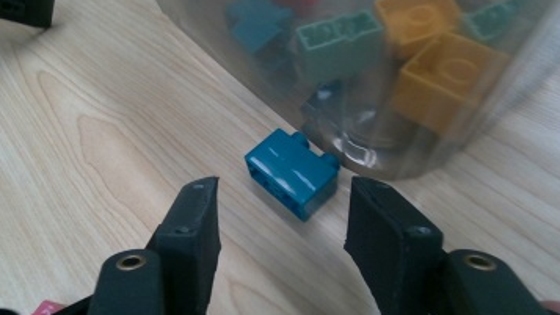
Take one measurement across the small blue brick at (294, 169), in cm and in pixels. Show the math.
Actual size ~ 3.3 cm
Edge pixels: (263, 142), (328, 198)
Size in pixels = sqrt((328 - 263)**2 + (198 - 142)**2) = 86 px
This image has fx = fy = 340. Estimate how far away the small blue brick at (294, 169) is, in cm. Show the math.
Distance = focal length * actual size / size in pixels = 340 * 3.3 / 86 = 13.0 cm
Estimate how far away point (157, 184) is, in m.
0.153
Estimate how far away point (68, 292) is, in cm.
13.4
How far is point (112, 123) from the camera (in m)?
0.177
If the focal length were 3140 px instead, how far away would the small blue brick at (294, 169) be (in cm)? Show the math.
Distance = focal length * actual size / size in pixels = 3140 * 3.3 / 86 = 120.5 cm
